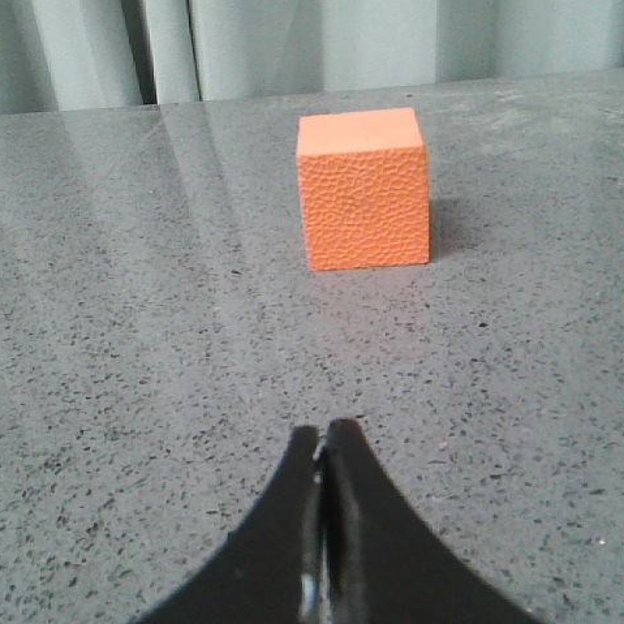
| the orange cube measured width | 5.8 centimetres |
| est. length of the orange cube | 8.3 centimetres |
